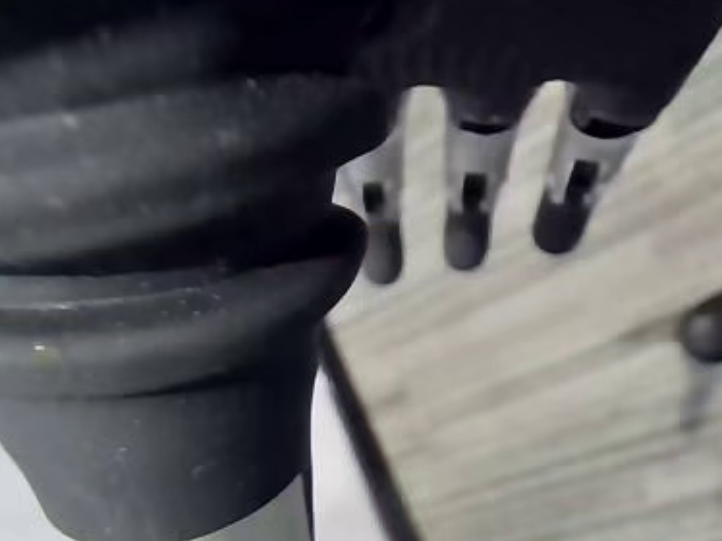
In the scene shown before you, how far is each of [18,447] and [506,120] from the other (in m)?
0.113

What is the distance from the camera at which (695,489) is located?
52.8cm

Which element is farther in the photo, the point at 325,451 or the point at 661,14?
the point at 325,451

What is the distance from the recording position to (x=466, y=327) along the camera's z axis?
66.0 centimetres

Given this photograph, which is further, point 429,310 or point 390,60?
point 429,310

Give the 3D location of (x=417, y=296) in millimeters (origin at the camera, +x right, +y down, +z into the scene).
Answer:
(68, 31, 694)

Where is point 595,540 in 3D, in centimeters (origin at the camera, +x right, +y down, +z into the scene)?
(25.1, 28.9, 58.3)

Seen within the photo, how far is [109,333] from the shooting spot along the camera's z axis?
0.058 metres

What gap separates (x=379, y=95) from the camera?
7.2 cm

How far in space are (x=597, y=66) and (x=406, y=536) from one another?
0.699 m

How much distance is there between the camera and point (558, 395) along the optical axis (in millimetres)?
601

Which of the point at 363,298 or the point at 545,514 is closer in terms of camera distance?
the point at 545,514

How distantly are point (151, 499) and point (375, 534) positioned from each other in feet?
2.158

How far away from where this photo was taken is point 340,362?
2.447 ft

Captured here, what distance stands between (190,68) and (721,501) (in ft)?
2.074

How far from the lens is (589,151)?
0.499 feet

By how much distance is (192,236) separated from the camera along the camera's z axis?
5.7 cm

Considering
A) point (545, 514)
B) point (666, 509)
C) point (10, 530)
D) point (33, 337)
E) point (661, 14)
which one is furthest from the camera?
point (545, 514)

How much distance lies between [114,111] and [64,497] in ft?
0.138

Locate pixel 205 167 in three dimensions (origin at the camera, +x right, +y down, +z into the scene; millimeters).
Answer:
(-14, -9, 55)

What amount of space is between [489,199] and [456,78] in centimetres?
9.5

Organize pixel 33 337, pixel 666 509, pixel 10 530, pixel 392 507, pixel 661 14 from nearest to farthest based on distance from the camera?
pixel 33 337
pixel 661 14
pixel 10 530
pixel 666 509
pixel 392 507

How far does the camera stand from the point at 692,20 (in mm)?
83
